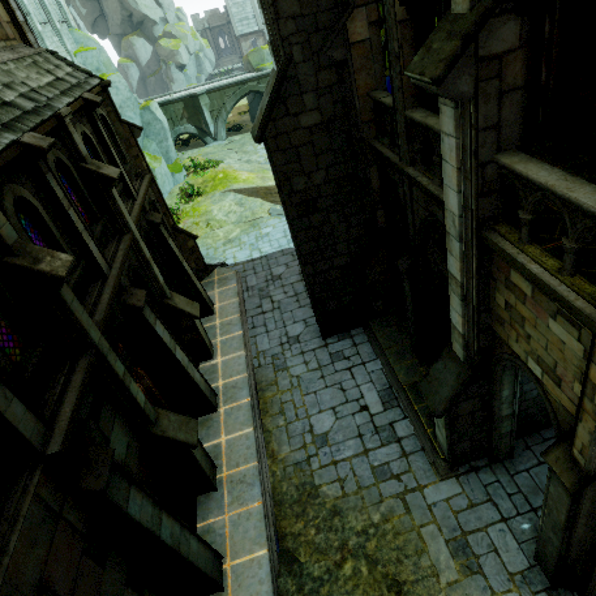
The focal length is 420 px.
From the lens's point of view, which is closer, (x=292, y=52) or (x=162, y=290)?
(x=292, y=52)

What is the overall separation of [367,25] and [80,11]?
70311mm

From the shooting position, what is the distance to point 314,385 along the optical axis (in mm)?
13873

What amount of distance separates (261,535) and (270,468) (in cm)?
182

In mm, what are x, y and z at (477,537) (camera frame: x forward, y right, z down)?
(9452, 3975, 5220)

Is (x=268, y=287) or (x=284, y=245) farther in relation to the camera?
(x=284, y=245)

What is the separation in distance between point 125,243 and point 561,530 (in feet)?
38.3

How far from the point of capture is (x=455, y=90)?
5.22 meters

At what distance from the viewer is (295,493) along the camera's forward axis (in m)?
11.3

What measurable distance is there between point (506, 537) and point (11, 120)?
1370 cm

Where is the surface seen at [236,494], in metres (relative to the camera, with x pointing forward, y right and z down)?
(11.41, -1.55, 5.05)

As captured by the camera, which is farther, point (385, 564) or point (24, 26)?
point (24, 26)

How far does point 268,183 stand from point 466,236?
76.4 feet

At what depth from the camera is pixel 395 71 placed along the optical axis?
808 centimetres

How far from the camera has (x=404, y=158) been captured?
922cm

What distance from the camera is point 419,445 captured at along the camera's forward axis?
1140 cm

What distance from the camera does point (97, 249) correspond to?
10332mm

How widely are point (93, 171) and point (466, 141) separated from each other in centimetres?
951

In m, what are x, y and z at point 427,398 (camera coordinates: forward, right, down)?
(9.51, 2.93, 2.23)

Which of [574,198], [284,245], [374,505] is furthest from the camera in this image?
[284,245]

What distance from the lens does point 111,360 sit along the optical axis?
8.86 m

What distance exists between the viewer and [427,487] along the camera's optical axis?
10545 mm

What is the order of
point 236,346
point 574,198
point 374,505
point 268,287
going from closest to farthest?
1. point 574,198
2. point 374,505
3. point 236,346
4. point 268,287
